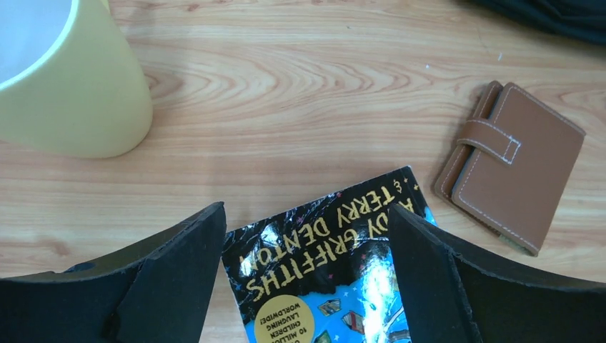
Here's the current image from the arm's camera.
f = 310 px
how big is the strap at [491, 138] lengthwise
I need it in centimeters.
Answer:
3.9 centimeters
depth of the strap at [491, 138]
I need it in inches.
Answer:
8.1 inches
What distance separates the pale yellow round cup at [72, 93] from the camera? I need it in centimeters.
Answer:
12.8 centimeters
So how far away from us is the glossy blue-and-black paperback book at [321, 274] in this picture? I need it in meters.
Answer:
0.175 meters
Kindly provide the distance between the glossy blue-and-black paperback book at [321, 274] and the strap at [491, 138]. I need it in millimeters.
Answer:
144 millimeters
